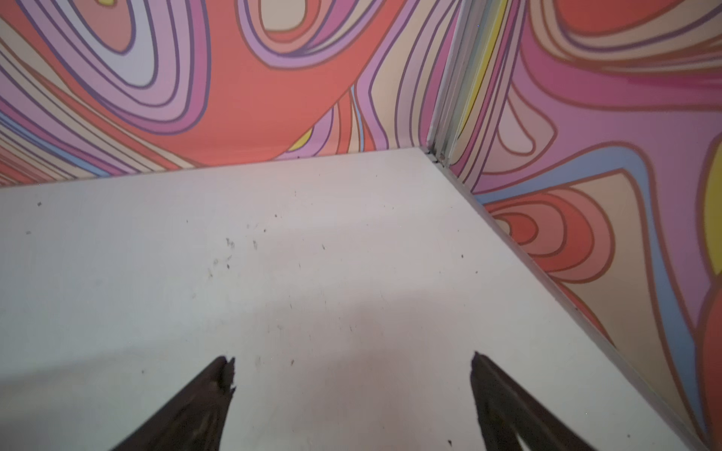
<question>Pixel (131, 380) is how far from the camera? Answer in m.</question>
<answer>0.184 m</answer>
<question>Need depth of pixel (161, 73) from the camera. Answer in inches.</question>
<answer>12.9 in</answer>
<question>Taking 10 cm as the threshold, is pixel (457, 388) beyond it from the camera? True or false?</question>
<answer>true</answer>
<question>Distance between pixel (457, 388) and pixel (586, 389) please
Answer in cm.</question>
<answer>9.9 cm</answer>
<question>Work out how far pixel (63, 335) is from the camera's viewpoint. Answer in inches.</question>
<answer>8.0 in</answer>
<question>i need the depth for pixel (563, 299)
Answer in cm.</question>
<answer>29.4 cm</answer>
